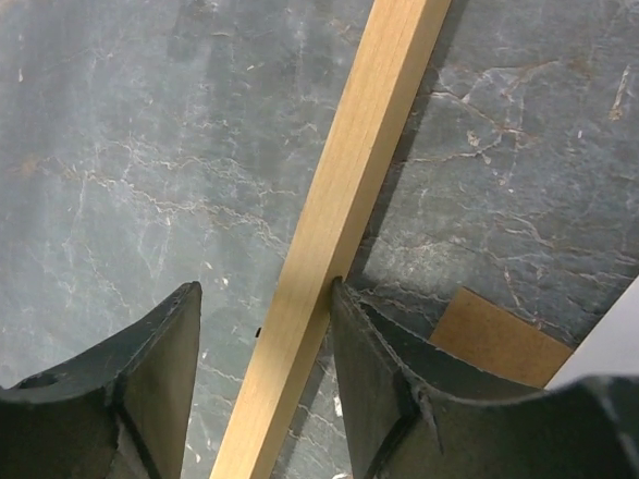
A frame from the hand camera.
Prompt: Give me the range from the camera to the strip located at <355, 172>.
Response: 0.139 meters from the camera.

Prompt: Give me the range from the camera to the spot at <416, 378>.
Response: 0.076 meters from the camera.

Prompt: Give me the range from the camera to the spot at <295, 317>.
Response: 0.150 meters from the camera.

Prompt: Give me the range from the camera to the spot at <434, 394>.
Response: 0.062 meters from the camera.

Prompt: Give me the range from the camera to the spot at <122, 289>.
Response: 0.214 meters from the camera.

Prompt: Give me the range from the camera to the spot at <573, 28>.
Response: 0.122 meters from the camera.

